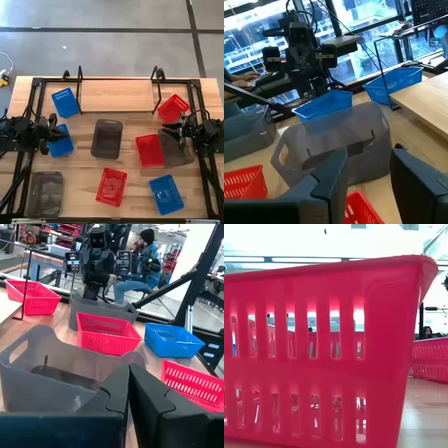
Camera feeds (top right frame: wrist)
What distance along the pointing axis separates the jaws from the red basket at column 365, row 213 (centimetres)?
I'd say 8.6 cm.

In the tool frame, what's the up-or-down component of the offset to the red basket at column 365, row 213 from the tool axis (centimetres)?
Just 12.4 cm down.

